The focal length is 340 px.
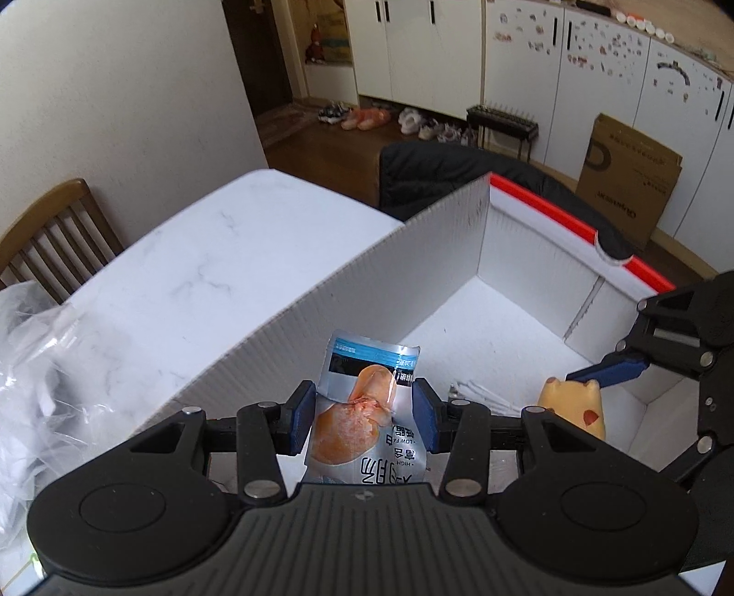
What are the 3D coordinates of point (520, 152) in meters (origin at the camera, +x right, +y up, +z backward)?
(0.801, 0.786, -1.503)

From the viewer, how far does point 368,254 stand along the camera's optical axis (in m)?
0.185

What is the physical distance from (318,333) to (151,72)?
103.9 cm

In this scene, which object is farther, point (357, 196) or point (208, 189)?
point (357, 196)

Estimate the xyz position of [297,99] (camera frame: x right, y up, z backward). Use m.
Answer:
(-0.582, 1.825, -2.611)

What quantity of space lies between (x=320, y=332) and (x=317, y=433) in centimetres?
6.9

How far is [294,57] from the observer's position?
88.90 inches

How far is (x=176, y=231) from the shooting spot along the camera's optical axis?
1.334ft

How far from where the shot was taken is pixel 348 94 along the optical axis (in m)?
2.243

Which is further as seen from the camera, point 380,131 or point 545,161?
point 380,131

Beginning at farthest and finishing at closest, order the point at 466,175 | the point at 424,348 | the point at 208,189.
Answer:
the point at 208,189, the point at 466,175, the point at 424,348

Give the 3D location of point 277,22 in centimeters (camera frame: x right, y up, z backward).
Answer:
(-69.9, 230.9, -201.8)

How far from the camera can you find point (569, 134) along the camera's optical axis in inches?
51.32

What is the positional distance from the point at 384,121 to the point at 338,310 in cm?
234.1

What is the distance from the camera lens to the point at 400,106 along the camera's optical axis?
2.095 meters

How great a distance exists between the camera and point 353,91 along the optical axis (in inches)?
86.36

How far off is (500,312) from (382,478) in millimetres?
200

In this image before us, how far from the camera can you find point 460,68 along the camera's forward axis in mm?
1482

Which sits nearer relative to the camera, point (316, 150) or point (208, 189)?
point (208, 189)

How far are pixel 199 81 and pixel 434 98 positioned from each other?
4.709ft

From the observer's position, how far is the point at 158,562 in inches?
1.36

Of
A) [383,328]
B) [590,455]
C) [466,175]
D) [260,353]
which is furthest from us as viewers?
[466,175]

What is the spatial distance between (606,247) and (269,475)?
1.110ft
